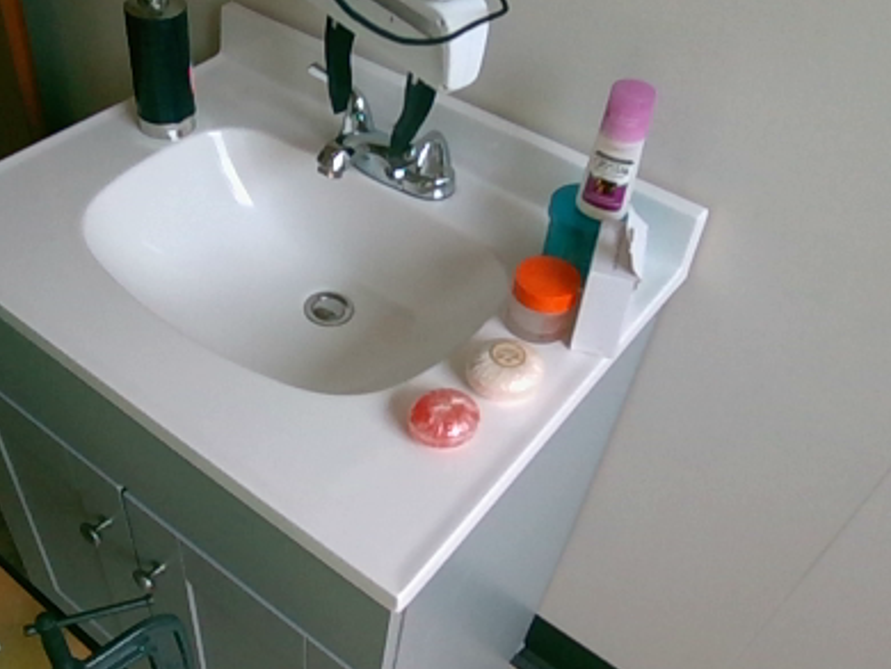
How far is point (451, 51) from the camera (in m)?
0.705
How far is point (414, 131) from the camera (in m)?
0.812
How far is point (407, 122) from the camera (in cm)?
79.3
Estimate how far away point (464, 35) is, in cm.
69.9
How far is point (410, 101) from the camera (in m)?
0.780
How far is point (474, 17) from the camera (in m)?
0.697
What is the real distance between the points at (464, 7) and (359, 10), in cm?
11.6
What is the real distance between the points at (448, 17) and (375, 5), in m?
0.091
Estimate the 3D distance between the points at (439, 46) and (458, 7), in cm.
3.8
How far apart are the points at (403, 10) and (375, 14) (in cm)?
3.2
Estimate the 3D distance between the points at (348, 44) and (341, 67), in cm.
2.2
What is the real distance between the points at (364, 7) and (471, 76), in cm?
11.5
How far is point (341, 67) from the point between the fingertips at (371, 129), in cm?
6.3
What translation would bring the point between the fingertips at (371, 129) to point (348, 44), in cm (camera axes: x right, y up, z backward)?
-2.2, 6.9, 3.3
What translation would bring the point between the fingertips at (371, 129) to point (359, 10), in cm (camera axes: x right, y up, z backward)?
-1.2, 8.1, 8.4
